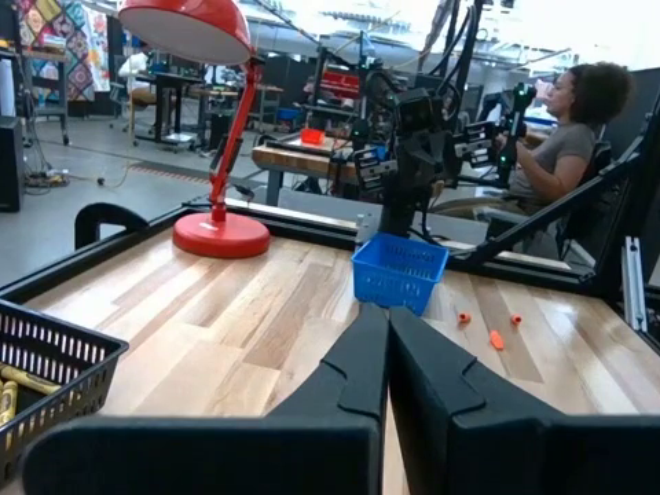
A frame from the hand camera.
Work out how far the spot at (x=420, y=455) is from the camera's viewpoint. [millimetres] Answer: I'd estimate 74 mm.
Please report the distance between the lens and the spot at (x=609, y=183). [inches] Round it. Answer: Roughly 26 in.
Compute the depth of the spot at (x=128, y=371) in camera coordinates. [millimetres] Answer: It's about 381 mm away.
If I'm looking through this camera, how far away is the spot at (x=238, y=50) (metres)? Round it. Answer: Around 0.45 m.
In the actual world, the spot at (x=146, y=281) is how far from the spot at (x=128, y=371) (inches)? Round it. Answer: Around 7 in, point to point.
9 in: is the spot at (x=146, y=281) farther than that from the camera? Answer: yes
